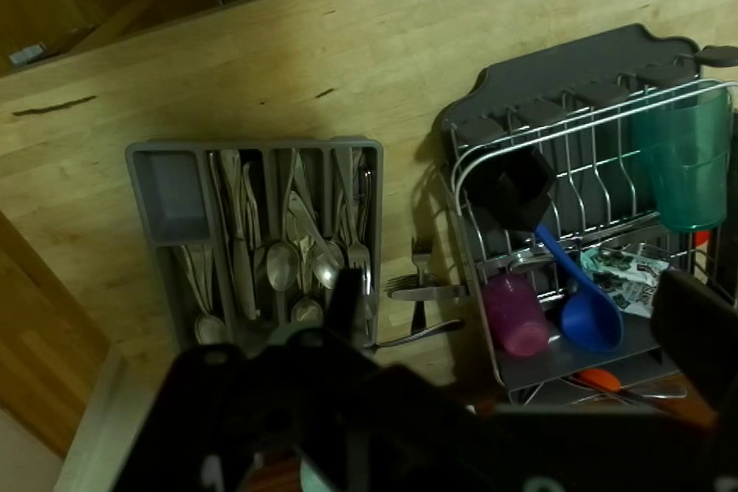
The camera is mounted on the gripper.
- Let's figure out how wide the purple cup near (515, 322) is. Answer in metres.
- Looks like 0.067 metres.
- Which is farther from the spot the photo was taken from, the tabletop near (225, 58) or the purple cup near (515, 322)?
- Looks like the purple cup.
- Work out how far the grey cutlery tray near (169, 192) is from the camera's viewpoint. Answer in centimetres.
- 59.9 centimetres or so.
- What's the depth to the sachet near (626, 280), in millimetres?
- That's 644 millimetres.
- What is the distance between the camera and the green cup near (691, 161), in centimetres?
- 52.9 centimetres.
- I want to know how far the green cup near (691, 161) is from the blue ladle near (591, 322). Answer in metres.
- I get 0.244 metres.
